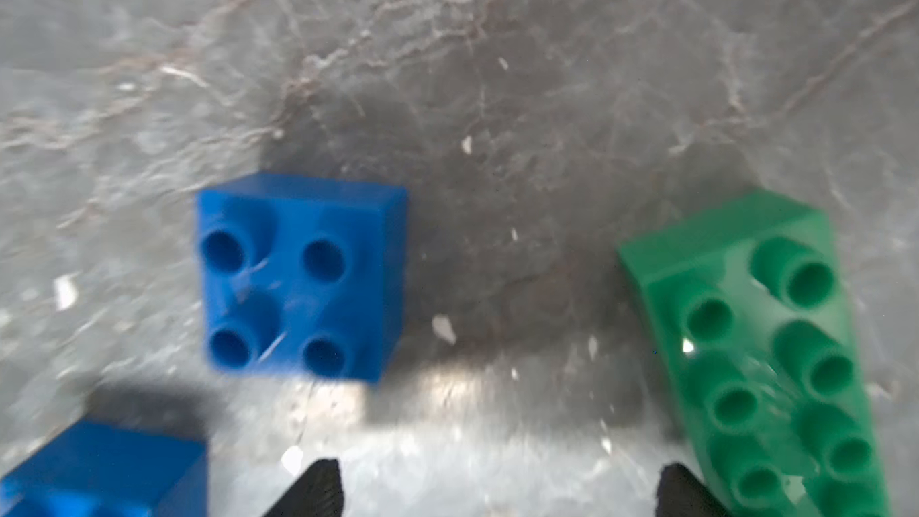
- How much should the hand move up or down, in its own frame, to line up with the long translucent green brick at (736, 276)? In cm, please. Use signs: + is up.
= 4.6
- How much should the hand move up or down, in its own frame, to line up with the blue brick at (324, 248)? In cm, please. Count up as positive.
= 5.1
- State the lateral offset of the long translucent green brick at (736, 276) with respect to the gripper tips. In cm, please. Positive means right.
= 3.9
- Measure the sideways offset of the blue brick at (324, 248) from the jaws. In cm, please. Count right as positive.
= -3.1
